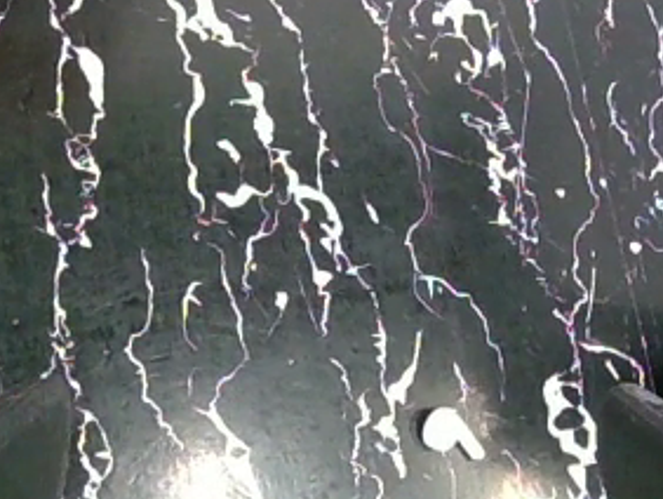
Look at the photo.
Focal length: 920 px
Does the spot at pixel [55, 453] lie beyond 3.7 inches of the camera? (yes/no)
yes
Please determine how far apart the spot at pixel [55, 453] and the spot at pixel [295, 24] are. I need it in inches. Answer in a sentence.
The 3D distance between the spot at pixel [55, 453] and the spot at pixel [295, 24] comes to 12.2 inches.
What's the z-distance of the spot at pixel [109, 328] from the camera, in inches? Answer in a sentence.
The range from the camera to the spot at pixel [109, 328] is 14.2 inches.
Compute the depth of the spot at pixel [295, 24] in camera coordinates. I need it in inches. Answer in a sentence.
The image puts the spot at pixel [295, 24] at a depth of 16.5 inches.
The spot at pixel [208, 368] is how far from the camera, in inches? Answer in a sentence.
Along the camera's viewing axis, the spot at pixel [208, 368] is 14.6 inches out.
Is the spot at pixel [539, 380] less than 10 inches from the camera? (yes/no)
no
